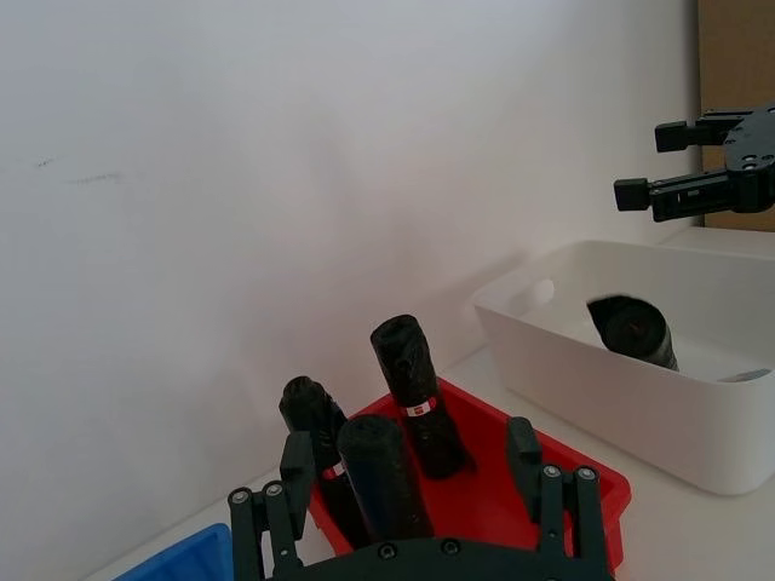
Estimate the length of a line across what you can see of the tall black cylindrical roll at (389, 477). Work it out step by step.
True span ≈ 3.8 cm
Edges: (354, 490), (414, 469)
Span in the image = √((414 − 354)² + (490 − 469)²) = 64 px
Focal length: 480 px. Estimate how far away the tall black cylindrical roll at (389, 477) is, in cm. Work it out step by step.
Depth = focal length × true span ÷ span in the image = 480 × 3.8 ÷ 64 = 28.5 cm
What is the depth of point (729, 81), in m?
0.700
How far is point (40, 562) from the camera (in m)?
0.438
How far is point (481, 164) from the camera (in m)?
0.601
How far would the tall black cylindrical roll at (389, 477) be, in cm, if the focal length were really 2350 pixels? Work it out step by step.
Depth = focal length × true span ÷ span in the image = 2350 × 3.8 ÷ 64 = 139.5 cm
